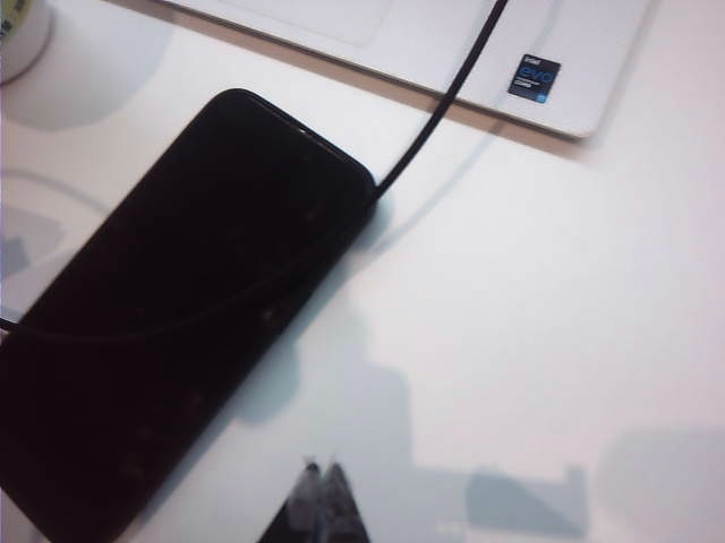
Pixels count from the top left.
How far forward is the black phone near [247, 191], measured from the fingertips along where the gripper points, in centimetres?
11.4 centimetres forward.

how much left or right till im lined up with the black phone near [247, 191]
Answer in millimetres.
Roughly 38 millimetres to the left.

